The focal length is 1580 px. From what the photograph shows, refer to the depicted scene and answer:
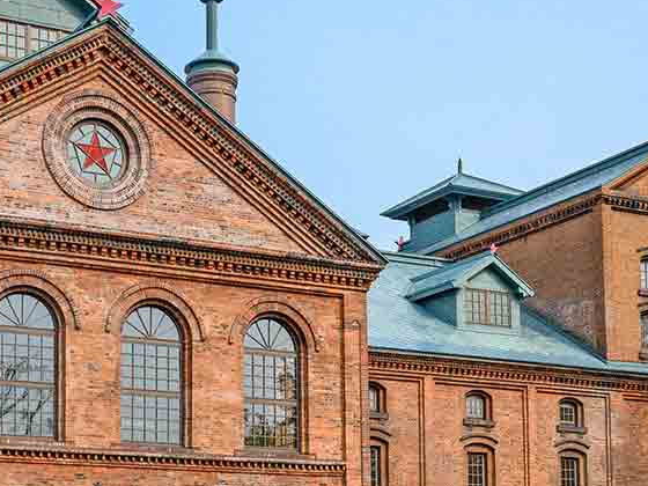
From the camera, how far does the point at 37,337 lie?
35.1 metres

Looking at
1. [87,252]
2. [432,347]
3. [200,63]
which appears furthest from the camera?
[200,63]

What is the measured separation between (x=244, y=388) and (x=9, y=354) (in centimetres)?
599

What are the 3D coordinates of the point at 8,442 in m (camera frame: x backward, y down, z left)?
(-33.78, 4.30, 6.80)

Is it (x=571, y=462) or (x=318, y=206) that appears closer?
(x=318, y=206)

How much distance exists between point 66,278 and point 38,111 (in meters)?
3.81

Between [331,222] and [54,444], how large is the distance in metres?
9.26

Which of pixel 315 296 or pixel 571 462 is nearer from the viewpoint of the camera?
pixel 315 296

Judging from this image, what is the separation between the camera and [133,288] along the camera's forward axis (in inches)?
1425

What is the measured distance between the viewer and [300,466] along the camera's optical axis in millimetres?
37717

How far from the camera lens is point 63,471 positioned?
113 ft

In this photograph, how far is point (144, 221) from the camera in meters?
36.7

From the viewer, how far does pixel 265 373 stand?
126ft

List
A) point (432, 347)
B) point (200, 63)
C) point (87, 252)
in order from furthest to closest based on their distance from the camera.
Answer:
point (200, 63) > point (432, 347) > point (87, 252)

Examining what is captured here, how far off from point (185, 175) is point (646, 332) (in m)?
19.8

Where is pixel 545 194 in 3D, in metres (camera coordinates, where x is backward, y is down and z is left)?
(-54.58, -1.63, -7.54)

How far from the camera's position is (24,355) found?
114 ft

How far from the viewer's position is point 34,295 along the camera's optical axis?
35139 millimetres

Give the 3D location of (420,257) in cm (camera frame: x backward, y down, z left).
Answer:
(-5242, 48, -317)

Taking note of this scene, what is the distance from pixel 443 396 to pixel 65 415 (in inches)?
569

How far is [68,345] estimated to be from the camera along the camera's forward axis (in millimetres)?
35051

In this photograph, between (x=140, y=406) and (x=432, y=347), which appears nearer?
(x=140, y=406)

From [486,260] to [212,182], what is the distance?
14.0 m
